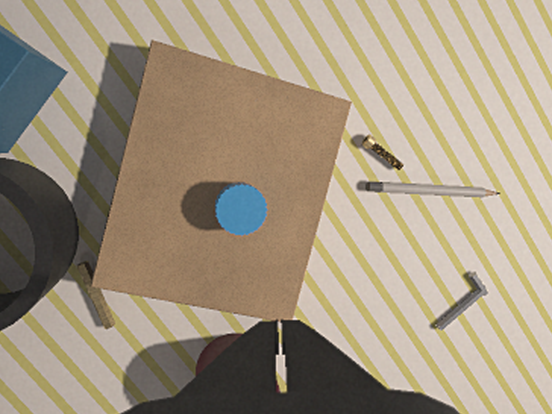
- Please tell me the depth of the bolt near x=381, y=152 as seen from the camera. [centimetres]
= 29.2
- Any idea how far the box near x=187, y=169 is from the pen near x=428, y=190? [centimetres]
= 16.9
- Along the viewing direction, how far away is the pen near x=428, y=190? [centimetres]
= 30.1
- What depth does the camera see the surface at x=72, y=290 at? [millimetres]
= 277
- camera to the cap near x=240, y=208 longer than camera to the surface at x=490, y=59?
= Nope.
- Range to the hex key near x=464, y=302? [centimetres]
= 32.4
